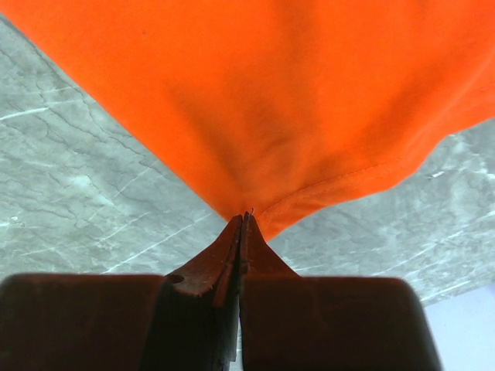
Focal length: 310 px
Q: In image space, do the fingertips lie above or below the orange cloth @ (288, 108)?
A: Below.
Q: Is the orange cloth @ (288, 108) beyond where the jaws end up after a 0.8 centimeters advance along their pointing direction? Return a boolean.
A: True
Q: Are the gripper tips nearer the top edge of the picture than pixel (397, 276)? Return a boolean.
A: True.
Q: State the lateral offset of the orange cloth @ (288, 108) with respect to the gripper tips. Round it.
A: 2 centimeters to the right.
